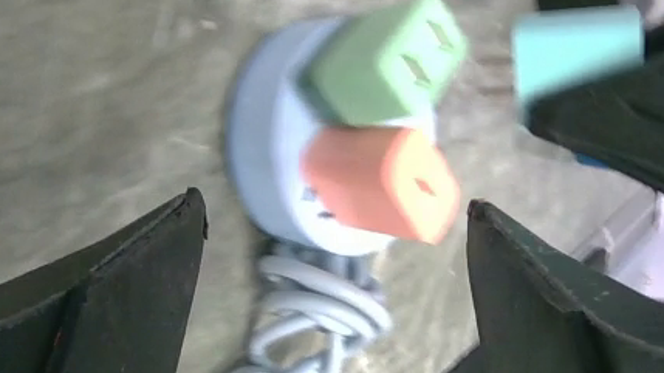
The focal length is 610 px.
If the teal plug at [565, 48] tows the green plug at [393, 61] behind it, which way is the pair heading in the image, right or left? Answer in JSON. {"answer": "right"}
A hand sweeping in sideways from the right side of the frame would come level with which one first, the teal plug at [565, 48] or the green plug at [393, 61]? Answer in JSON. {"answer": "the teal plug"}
